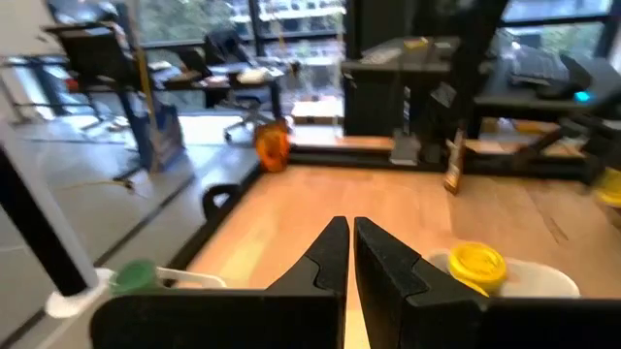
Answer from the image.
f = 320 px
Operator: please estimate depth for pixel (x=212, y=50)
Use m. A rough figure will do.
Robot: 2.80
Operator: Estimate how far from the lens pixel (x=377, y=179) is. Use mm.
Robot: 648
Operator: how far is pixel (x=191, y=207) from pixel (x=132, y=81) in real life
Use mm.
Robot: 926
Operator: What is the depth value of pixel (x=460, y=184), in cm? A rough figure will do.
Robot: 60
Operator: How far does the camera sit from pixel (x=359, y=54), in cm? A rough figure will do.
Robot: 108
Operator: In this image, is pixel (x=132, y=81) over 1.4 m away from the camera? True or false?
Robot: true
